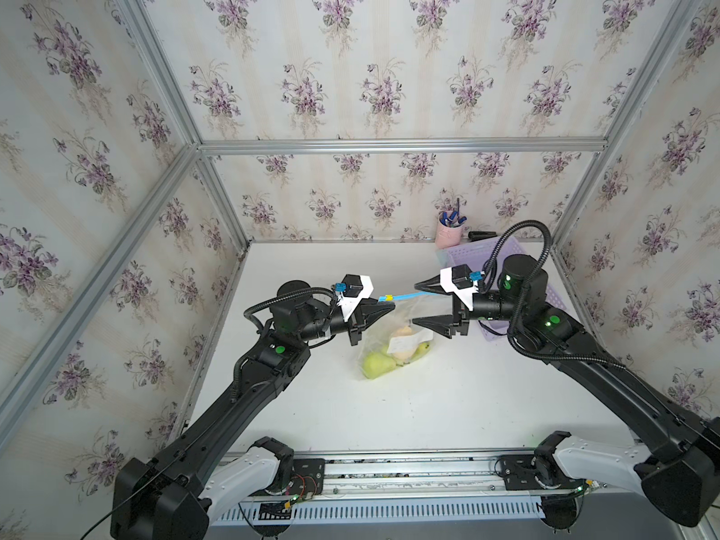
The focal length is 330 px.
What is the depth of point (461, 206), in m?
1.17
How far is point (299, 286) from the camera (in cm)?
55.7
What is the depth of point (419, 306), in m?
0.69
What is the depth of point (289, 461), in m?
0.66
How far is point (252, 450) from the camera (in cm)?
62.5
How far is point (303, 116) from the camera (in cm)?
92.1
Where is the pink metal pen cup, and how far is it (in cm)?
(445, 236), 115.0 cm
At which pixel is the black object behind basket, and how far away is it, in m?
(474, 236), 1.244 m
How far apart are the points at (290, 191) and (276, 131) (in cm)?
20.5
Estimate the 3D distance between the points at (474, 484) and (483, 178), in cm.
87.0
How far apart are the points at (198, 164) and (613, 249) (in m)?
1.27
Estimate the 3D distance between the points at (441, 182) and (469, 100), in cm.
26.6
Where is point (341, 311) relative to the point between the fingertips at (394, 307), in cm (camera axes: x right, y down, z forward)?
-9.8, 0.2, -4.9
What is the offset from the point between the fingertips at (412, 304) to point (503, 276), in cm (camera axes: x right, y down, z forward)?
14.4, -5.3, -8.2
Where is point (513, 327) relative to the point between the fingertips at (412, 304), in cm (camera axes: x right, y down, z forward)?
16.0, 3.0, -8.4
